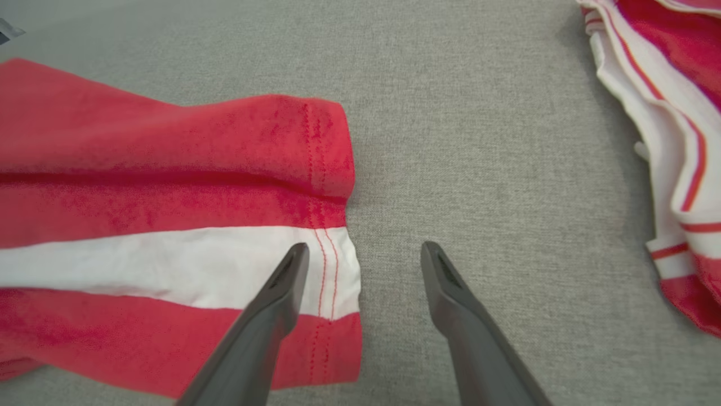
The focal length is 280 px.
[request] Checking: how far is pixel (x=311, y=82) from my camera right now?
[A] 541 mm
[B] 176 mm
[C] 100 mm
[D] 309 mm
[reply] [B]
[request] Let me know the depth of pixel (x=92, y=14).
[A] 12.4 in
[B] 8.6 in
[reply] [A]
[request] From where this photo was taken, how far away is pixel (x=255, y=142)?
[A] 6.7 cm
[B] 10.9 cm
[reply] [B]
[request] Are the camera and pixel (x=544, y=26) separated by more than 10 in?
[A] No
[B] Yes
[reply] [A]
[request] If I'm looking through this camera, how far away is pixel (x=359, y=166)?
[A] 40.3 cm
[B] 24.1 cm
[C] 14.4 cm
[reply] [C]
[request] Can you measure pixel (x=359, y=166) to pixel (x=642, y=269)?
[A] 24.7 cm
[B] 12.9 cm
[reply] [B]
